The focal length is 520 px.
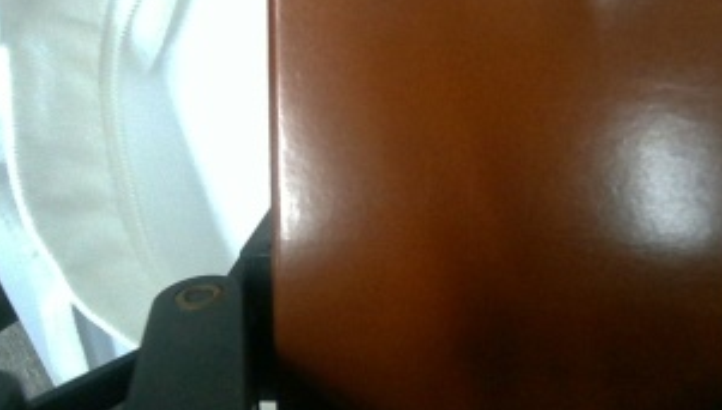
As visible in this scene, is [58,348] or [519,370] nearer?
[519,370]

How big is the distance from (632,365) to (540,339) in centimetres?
1.3

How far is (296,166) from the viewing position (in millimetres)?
69

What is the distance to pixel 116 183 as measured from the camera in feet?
0.503

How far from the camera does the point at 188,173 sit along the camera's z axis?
0.579 ft

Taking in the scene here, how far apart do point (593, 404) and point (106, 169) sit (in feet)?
0.441

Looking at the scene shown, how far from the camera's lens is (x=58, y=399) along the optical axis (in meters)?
0.071

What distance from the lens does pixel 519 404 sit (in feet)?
0.234

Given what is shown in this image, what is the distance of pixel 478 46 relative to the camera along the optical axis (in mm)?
63

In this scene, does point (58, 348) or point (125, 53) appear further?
point (58, 348)

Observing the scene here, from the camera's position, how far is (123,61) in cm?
15.5

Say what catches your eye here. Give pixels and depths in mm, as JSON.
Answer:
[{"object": "glossy brown box", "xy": [519, 169], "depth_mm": 65}]

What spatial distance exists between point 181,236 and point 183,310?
104 mm

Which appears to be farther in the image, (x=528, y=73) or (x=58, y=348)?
(x=58, y=348)

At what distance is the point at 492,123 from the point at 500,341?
0.097 ft

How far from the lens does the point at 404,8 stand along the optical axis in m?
0.063

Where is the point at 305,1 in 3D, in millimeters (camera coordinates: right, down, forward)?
(-7, -25, 65)

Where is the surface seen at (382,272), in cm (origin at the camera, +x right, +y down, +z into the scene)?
(0.3, 0.9, 7.0)
